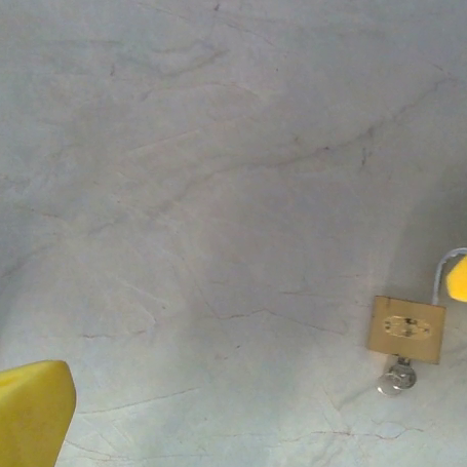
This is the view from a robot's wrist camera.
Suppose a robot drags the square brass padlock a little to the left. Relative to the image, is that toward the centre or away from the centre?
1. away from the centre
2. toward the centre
2
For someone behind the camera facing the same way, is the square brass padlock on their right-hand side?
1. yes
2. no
1
